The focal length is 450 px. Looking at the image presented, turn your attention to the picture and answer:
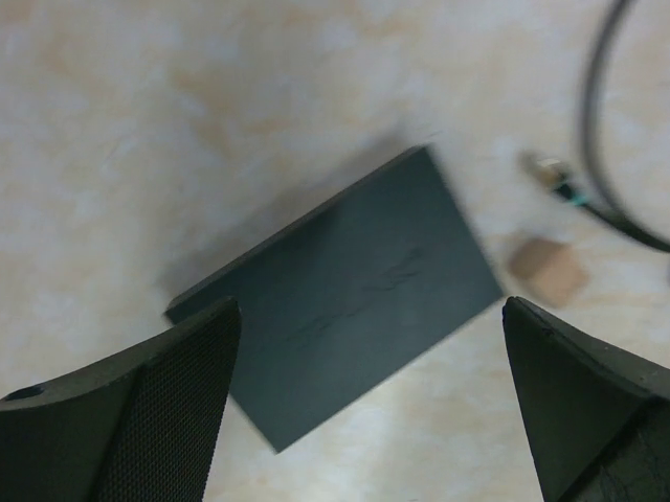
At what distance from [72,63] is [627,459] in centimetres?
26.1

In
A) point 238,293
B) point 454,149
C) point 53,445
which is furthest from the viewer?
point 454,149

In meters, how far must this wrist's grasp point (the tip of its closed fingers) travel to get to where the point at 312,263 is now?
0.089

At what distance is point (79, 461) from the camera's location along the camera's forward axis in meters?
0.070

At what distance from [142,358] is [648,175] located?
0.318 metres

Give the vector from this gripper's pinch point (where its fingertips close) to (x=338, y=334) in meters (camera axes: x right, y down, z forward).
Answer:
(-0.010, 0.025, 0.094)

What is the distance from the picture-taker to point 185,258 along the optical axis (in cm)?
24.7

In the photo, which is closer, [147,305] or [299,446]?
[147,305]

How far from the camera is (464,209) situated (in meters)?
0.267

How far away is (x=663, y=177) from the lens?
0.935 feet

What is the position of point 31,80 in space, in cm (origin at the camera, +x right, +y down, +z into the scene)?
(-14.1, -8.0, 22.1)

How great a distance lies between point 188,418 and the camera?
4.31 inches

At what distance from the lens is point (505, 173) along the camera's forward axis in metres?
0.267

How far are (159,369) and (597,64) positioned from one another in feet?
0.959

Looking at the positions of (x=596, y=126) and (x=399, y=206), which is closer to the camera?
(x=399, y=206)

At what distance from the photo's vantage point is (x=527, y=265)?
0.864 ft

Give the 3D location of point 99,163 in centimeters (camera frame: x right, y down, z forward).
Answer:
(-11.5, -4.3, 23.2)

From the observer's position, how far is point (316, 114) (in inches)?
9.60

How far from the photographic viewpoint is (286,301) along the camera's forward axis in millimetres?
235

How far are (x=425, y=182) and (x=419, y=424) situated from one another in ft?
0.519

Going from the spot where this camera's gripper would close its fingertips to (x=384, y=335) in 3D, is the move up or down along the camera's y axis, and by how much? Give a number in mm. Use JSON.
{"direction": "down", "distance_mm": 27}

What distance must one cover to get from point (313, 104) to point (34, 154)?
0.137 metres

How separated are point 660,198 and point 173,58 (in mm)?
311

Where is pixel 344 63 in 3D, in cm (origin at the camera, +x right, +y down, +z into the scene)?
(0.6, -10.0, 24.1)

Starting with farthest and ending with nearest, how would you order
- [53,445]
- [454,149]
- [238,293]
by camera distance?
1. [454,149]
2. [238,293]
3. [53,445]

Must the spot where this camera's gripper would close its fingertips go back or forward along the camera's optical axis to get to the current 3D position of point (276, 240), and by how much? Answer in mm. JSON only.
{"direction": "forward", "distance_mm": 80}

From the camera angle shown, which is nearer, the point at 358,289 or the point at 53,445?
the point at 53,445
